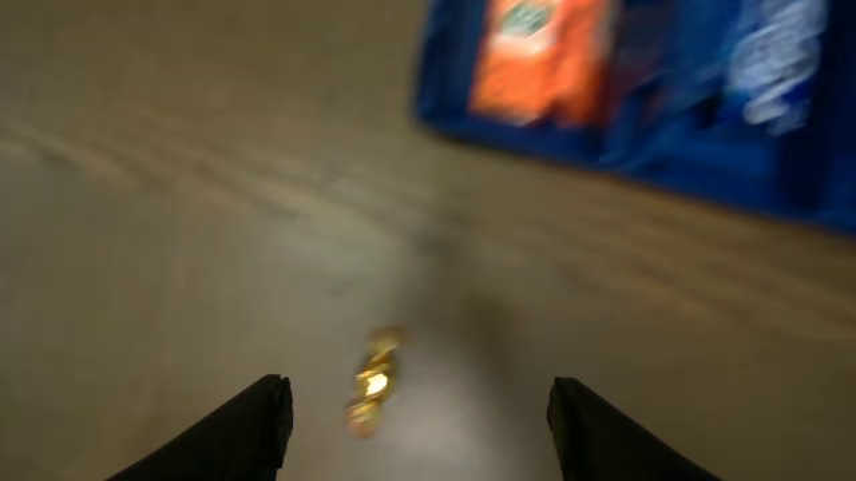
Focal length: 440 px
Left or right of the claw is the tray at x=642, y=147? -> Right, as far as I can tell.
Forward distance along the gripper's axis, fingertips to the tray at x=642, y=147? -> 13 cm or so.
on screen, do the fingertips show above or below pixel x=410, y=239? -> In the photo, the fingertips are below pixel x=410, y=239.
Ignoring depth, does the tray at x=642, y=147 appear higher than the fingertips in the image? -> Yes.
